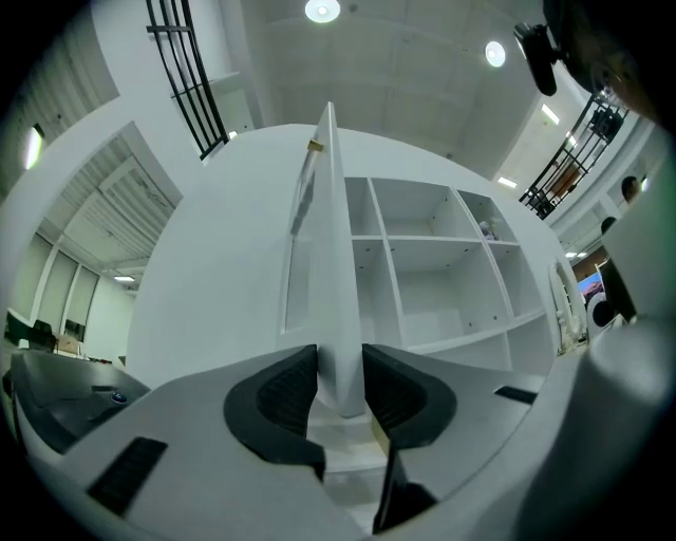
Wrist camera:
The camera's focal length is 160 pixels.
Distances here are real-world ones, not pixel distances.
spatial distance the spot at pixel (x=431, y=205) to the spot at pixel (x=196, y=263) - 1.302 meters.
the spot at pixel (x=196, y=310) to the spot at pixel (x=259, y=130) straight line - 2.355 meters.
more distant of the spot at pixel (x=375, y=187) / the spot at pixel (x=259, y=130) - The spot at pixel (x=259, y=130).
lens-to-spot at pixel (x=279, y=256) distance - 0.725 meters.
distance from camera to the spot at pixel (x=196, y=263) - 0.715 meters.
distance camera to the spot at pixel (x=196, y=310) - 0.607 meters.
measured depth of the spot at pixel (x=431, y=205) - 0.726 meters.
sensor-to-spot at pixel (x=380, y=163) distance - 1.133 meters.
